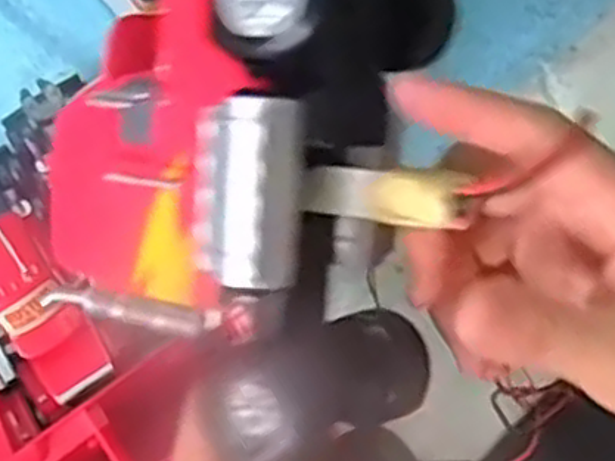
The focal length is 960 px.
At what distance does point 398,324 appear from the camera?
0.976ft

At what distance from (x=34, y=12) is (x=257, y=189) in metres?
0.585

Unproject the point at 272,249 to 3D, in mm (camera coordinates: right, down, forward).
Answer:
(-9, 5, 248)

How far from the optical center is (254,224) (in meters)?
0.245

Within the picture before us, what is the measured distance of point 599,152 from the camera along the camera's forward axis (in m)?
0.265

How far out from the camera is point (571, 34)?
30.24 inches

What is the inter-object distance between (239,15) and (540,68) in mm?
568

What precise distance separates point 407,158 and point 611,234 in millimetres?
62

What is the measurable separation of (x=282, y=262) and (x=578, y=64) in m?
0.564

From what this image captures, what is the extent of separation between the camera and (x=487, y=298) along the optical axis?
255mm

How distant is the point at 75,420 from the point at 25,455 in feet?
0.117

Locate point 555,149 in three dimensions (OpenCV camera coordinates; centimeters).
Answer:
(6.5, -2.2, 25.7)

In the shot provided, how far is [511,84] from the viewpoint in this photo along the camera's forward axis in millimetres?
766

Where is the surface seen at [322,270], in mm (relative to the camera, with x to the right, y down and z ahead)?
(4, 12, 289)

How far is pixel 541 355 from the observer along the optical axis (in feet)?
0.850

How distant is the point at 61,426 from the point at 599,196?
0.412 m

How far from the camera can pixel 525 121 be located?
0.839 feet

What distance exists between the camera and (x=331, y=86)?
0.835ft
